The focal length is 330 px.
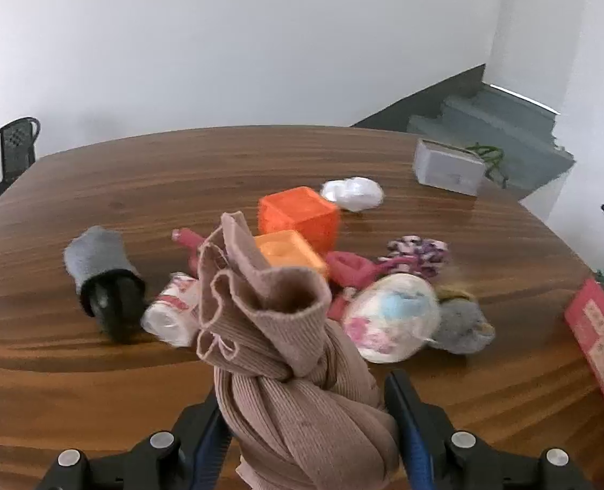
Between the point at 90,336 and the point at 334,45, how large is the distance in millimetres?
1860

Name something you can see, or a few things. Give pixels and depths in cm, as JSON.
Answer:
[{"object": "brown wooden tabletop", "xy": [39, 343], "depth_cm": 20.5}, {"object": "purple-and-white patterned fabric roll", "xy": [418, 250], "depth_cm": 27.9}]

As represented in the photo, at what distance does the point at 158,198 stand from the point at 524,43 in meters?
2.076

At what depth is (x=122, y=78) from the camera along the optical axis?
1.514 meters

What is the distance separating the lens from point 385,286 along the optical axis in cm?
20.6

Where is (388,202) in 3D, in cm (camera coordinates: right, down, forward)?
(11.8, -6.0, 44.1)

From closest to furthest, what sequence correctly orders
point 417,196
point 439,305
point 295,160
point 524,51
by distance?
point 439,305, point 417,196, point 295,160, point 524,51

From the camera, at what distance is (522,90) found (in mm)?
1437

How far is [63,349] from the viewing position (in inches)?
8.08

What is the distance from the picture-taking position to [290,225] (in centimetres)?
27.6

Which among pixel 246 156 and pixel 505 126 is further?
pixel 505 126

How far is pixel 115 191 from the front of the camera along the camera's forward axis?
1.402 feet

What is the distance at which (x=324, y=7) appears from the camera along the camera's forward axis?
1.458m

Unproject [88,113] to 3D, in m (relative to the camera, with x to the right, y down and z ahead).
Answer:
(-1.268, -0.837, 1.578)

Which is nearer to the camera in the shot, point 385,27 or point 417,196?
point 417,196

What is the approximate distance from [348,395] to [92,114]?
214.3 centimetres

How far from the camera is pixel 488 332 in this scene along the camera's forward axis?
209 mm

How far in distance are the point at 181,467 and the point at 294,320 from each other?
1.86 inches
